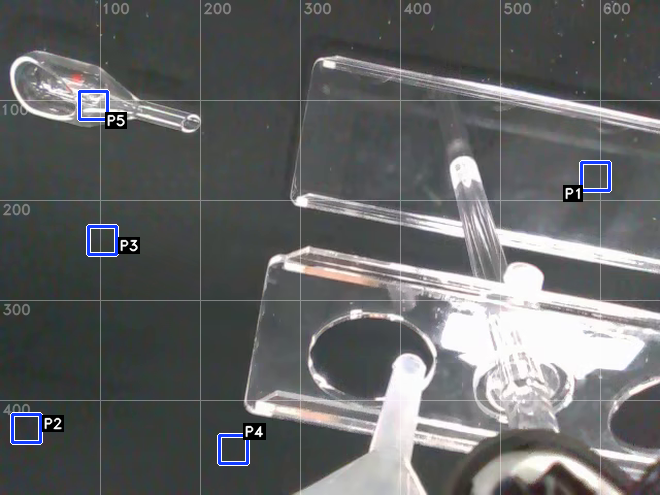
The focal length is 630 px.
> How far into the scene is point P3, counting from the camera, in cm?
Approx. 42.9 cm
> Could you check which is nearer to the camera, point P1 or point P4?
Point P1
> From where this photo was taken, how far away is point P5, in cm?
Approx. 35.7 cm
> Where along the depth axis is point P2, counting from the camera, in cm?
Approx. 53.7 cm
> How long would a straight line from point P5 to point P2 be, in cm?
Approx. 31.9 cm
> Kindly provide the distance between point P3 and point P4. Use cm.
Approx. 21.9 cm
